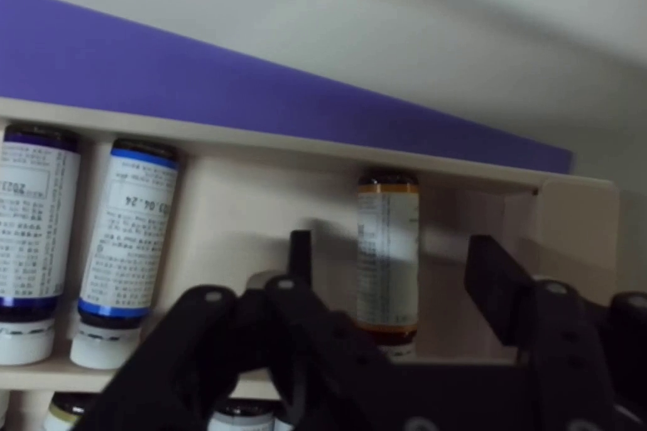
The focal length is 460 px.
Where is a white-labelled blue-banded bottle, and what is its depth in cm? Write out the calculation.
Location: (129, 236)
Edge pixels: (99, 369), (150, 143)
Size in pixels = sqrt((150 - 99)^2 + (369 - 143)^2) = 232 px
Physical size ≈ 8.1 cm
Depth = focal length * physical size / size in pixels = 460 * 8.1 / 232 = 16.1 cm
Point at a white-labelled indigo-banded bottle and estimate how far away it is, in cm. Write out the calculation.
Location: (29, 223)
Edge pixels: (11, 365), (44, 128)
Size in pixels = sqrt((44 - 11)^2 + (365 - 128)^2) = 239 px
Physical size ≈ 8.0 cm
Depth = focal length * physical size / size in pixels = 460 * 8.0 / 239 = 15.4 cm
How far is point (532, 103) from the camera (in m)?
0.22
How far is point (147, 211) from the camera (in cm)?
16.3
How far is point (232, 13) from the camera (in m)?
0.19
